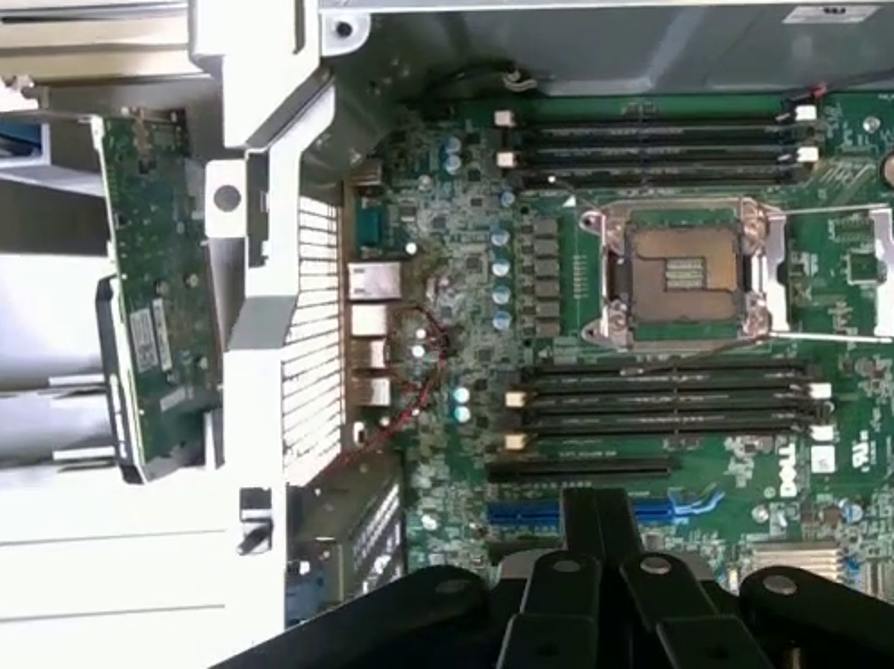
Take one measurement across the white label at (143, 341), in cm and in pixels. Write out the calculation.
True span ≈ 2.6 cm
Edge pixels: (139, 310), (148, 371)
Span in pixels = √((148 - 139)² + (371 - 310)²) = 62 px
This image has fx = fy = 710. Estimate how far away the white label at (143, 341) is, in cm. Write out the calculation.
Distance = focal length · true span / span in pixels = 710 · 2.6 / 62 = 29.8 cm
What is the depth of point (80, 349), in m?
0.366
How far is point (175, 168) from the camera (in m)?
0.328
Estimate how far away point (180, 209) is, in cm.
33.1
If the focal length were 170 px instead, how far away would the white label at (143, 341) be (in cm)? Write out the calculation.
Distance = focal length · true span / span in pixels = 170 · 2.6 / 62 = 7.1 cm
